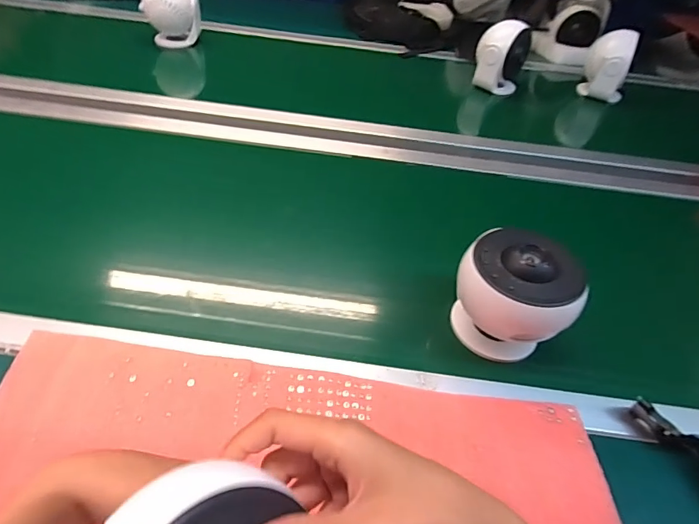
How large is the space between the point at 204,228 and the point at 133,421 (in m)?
1.246

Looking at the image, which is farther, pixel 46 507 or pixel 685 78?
pixel 685 78

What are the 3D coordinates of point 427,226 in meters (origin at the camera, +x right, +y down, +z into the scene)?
(0.257, -0.116, 1.479)

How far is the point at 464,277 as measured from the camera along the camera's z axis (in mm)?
450

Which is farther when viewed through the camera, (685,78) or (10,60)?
(10,60)

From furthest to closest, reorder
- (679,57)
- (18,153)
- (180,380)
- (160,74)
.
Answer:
(679,57), (18,153), (160,74), (180,380)

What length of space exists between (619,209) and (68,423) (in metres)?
1.283

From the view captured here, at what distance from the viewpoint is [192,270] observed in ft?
5.260

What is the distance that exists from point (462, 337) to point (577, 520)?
0.619ft

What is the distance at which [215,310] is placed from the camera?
18.61 inches

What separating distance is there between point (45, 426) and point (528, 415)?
426 mm

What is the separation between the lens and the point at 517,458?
381 mm

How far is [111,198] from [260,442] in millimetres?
1400

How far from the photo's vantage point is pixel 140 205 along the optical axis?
56.02 inches

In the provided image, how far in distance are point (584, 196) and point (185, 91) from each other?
1.128m

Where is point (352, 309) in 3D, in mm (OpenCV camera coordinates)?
(3, 55, 503)

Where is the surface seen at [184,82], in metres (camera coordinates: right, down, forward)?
(-0.415, -0.447, 1.075)

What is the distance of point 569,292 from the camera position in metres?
0.424

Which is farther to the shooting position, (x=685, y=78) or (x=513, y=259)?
(x=685, y=78)

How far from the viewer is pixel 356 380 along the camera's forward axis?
41.9cm

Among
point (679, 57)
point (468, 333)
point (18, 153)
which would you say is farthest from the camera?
point (679, 57)

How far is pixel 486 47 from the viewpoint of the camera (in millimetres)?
960

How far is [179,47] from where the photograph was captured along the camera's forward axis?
1006 millimetres
